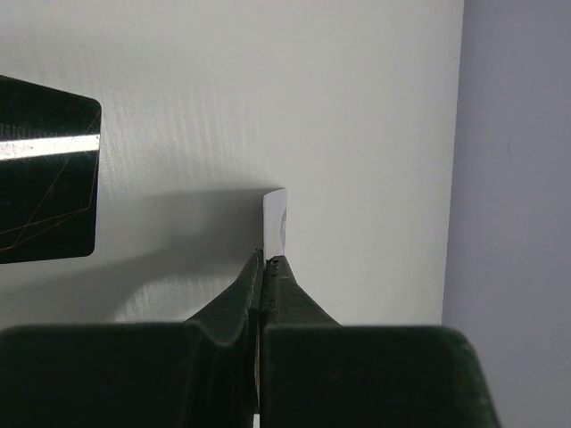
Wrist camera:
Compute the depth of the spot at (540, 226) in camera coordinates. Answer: Roughly 20.4 in from the viewpoint.
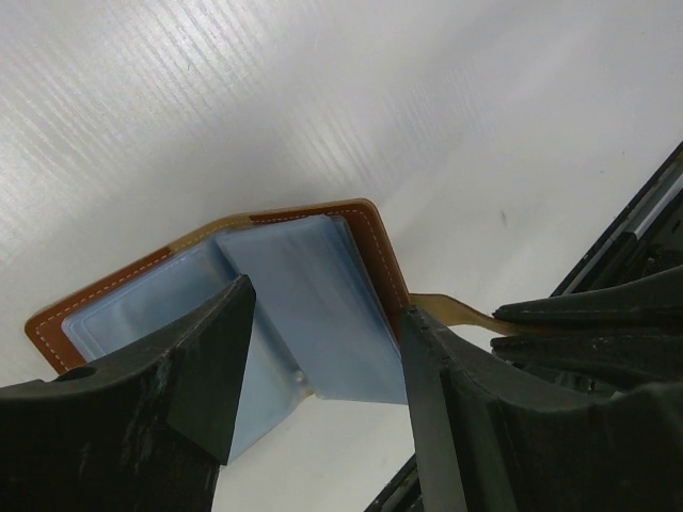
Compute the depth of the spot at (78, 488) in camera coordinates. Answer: Roughly 2.2 in from the viewpoint.
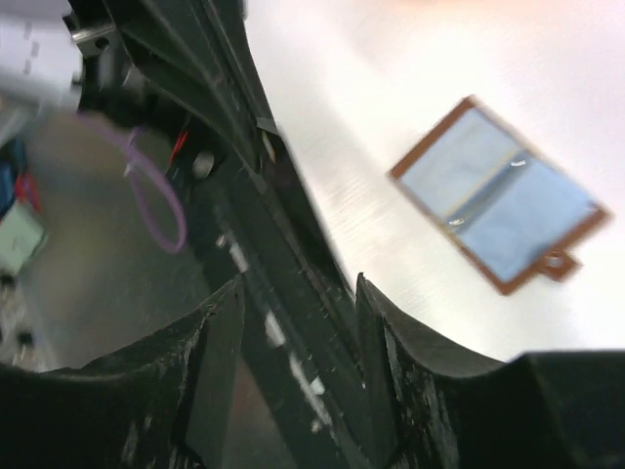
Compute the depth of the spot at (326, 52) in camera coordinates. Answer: Roughly 16.6 in from the viewpoint.
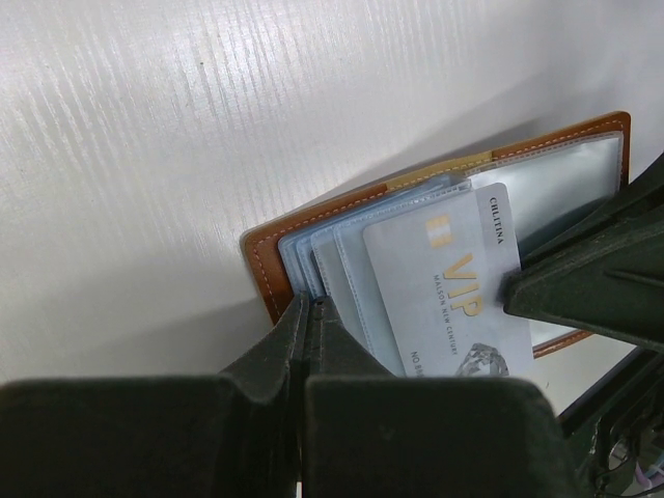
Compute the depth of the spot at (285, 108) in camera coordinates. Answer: Roughly 5.4 in from the viewpoint.
